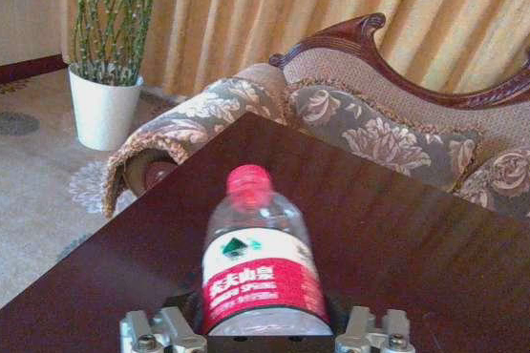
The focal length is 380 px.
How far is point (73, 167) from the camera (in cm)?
166.4
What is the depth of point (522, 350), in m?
0.278
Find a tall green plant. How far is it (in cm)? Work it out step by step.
Pixel: (112, 23)
Edges: (75, 29), (145, 35)
Size in the image = sqrt((145 - 75)**2 + (35 - 29)**2) = 70 px
True size ~ 29.8 cm
Depth = focal length * true size / size in the image = 380 * 29.8 / 70 = 161.8 cm
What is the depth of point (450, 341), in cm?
26.9
